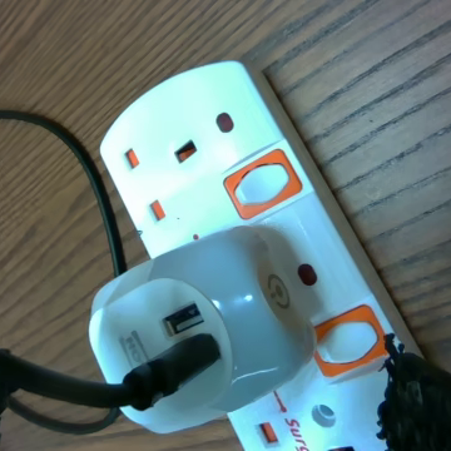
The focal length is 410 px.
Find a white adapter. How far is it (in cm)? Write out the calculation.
Position in the image: (208, 288)
Endpoints: (166, 253), (233, 409)
Apparent size = sqrt((233 - 166)^2 + (409 - 253)^2) = 170 px
Physical size: about 4.6 cm
Distance from the camera = focal length * physical size / apparent size = 410 * 4.6 / 170 = 11.1 cm
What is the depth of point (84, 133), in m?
0.201
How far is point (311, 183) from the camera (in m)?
0.128
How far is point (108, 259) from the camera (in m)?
0.204
